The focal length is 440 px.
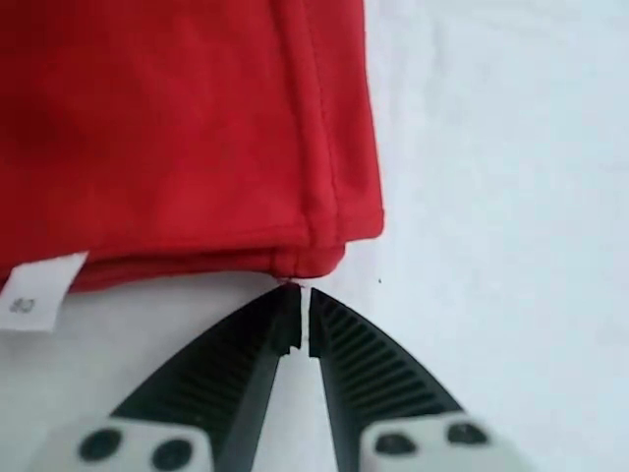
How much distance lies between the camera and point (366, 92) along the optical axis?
0.125 metres

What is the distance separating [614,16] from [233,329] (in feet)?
0.480

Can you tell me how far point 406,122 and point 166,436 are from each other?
101 mm

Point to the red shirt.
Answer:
[178,129]

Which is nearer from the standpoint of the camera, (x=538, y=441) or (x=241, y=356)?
(x=241, y=356)

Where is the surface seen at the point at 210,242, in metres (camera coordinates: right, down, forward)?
(-0.030, 0.002, 0.117)

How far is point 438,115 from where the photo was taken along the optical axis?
0.430 feet

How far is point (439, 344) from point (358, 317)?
1.50 inches

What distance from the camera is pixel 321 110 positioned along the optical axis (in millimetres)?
123

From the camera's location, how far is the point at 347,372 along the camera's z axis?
95 mm

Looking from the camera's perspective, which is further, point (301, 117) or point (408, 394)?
point (301, 117)

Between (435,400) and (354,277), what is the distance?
5.2 cm

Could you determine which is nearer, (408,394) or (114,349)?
(408,394)

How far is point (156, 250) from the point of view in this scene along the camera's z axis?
115 millimetres

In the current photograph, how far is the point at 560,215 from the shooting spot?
14.0 cm

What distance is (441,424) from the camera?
77 mm

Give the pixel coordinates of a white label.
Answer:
(39, 289)

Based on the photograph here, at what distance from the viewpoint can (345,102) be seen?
12.5 centimetres

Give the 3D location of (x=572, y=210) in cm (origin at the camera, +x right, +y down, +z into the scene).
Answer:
(7.8, -0.8, 14.0)
